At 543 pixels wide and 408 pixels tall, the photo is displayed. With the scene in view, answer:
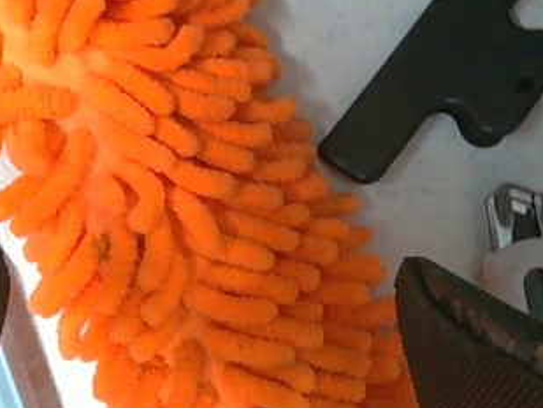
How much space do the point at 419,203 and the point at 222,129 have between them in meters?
0.074

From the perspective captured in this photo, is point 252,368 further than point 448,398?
Yes

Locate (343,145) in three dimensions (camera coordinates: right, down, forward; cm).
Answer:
(2.2, -1.8, 21.6)

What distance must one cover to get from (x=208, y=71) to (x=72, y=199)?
0.164 ft

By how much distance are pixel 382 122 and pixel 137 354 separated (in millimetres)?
101

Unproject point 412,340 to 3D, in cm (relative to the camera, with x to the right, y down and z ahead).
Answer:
(2.5, 2.5, 12.9)

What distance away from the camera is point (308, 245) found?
0.187 metres

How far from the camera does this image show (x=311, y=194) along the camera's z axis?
194 mm

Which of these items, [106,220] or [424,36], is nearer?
[106,220]

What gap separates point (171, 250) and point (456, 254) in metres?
0.096

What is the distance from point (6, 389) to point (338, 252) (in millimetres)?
104

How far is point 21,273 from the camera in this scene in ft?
0.693

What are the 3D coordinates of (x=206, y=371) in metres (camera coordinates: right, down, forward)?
(-0.018, 0.045, 0.186)

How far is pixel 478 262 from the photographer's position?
0.743ft

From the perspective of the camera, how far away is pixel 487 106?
209 mm

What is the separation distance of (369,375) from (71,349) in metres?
0.080

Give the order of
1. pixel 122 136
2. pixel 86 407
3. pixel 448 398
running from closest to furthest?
pixel 448 398
pixel 122 136
pixel 86 407

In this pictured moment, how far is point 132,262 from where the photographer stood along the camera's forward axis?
178mm

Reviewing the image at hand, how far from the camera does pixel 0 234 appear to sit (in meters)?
0.210

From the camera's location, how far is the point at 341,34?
0.221 metres

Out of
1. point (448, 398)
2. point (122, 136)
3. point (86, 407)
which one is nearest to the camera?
point (448, 398)

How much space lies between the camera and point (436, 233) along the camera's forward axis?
0.225 metres

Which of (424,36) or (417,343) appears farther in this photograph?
(424,36)
